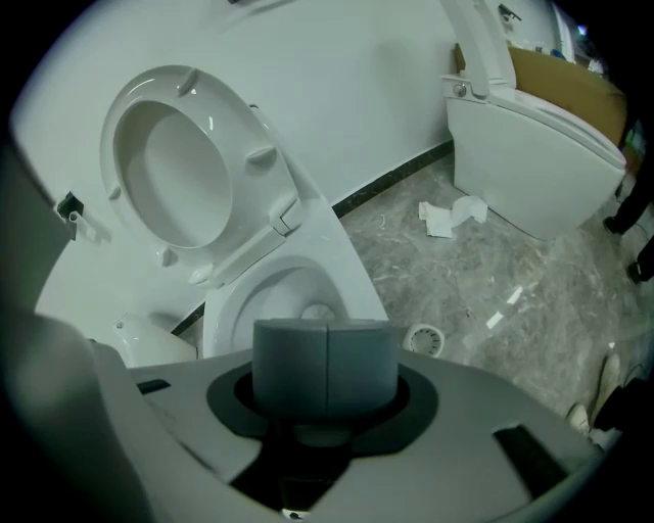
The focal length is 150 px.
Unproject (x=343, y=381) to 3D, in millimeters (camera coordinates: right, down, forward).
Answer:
(8, 55, 60)

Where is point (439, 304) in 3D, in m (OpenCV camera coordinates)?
(0.379, 0.145, 0.433)

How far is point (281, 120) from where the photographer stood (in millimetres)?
410

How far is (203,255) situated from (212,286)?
0.260 feet

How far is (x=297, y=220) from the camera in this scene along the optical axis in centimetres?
27.3

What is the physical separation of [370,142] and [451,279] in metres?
0.645

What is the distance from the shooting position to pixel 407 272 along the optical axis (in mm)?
535

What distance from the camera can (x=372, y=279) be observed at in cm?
58.4

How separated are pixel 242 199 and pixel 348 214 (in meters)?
0.653

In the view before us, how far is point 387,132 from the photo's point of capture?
545 millimetres

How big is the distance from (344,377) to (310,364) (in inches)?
0.68

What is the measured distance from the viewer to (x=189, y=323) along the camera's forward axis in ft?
3.245

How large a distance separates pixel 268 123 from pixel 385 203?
26.69 inches

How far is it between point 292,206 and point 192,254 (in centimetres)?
22.9

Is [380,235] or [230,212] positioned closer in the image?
[230,212]

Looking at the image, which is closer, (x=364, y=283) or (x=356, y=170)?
(x=364, y=283)

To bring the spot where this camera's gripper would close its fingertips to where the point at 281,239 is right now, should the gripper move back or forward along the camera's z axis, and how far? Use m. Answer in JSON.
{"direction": "forward", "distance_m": 0.173}

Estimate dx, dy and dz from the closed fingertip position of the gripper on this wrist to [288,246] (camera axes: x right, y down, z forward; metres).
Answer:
(-0.061, -0.080, 0.171)

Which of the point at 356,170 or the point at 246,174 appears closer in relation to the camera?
the point at 246,174

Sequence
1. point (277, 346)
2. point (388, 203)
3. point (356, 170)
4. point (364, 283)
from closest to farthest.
point (277, 346), point (364, 283), point (356, 170), point (388, 203)

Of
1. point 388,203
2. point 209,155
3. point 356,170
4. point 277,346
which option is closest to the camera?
point 277,346

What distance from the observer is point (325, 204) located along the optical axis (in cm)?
28.9

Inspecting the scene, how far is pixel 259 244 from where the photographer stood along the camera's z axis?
27.3cm

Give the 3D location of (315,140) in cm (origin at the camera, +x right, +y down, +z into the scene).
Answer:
(-4.0, -46.5, 50.2)

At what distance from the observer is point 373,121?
1.623ft

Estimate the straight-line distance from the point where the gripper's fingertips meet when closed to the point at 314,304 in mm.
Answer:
324

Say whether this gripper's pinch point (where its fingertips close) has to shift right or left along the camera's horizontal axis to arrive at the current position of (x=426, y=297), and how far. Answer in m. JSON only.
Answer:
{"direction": "right", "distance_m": 0.351}
